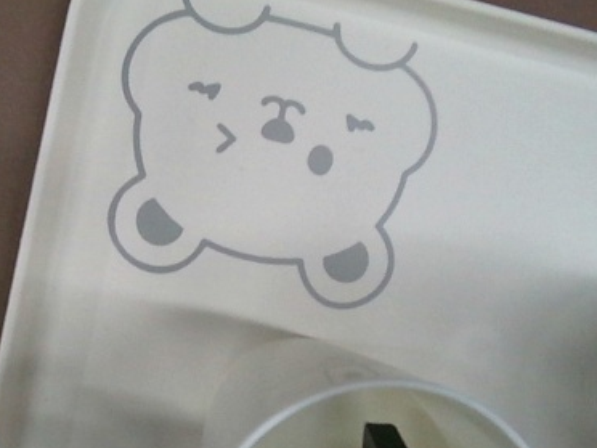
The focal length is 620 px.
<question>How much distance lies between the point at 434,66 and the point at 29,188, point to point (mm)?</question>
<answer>137</answer>
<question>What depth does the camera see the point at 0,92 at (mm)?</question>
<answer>183</answer>
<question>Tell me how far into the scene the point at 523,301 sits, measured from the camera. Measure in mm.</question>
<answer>222</answer>
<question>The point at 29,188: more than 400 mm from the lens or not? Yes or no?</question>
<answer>no</answer>
